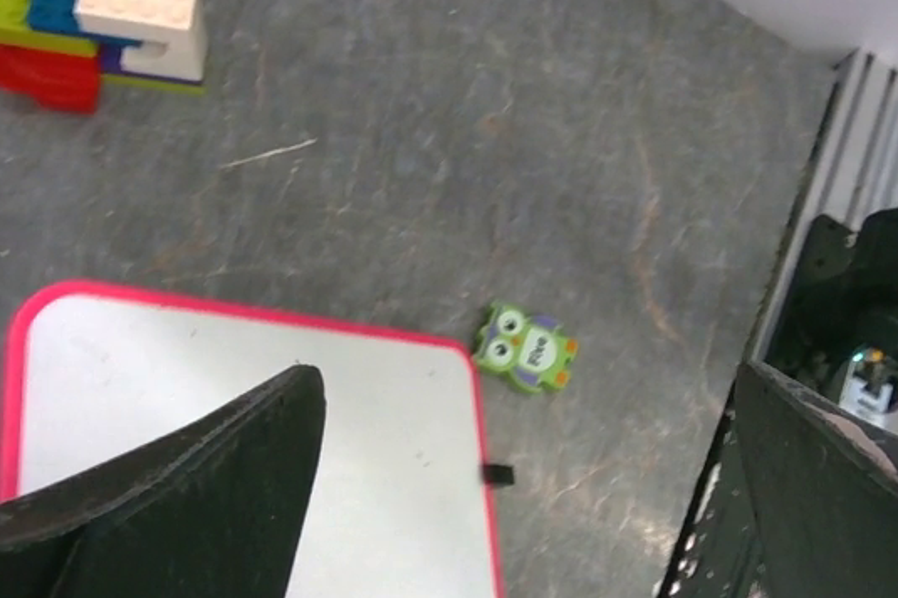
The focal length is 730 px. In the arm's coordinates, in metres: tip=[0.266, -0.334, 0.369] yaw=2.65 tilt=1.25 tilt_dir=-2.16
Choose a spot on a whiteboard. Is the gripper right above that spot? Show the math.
Whiteboard: at (366, 471)
Spot straight below the gripper: (396, 490)
Gap right in the image ~ -0.017 m
Gap up in the image ~ 0.008 m
Image right, in the arm's axes = (cos(yaw), sin(yaw)) = (cos(2.65), sin(2.65)) = (-0.882, 0.472)
Image up, in the arm's axes = (-sin(yaw), cos(yaw)) = (-0.472, -0.882)
Move = gap right * image right + gap up * image up = -0.017 * (-0.882, 0.472) + 0.008 * (-0.472, -0.882) = (0.011, -0.015) m
New position = tip + move = (0.266, -0.334) + (0.011, -0.015) = (0.277, -0.349) m
Length of the move = sqrt(0.011**2 + (-0.015)**2) = 0.019 m
Lined up (within 0.02 m)? 0.019 < 0.02, so yes
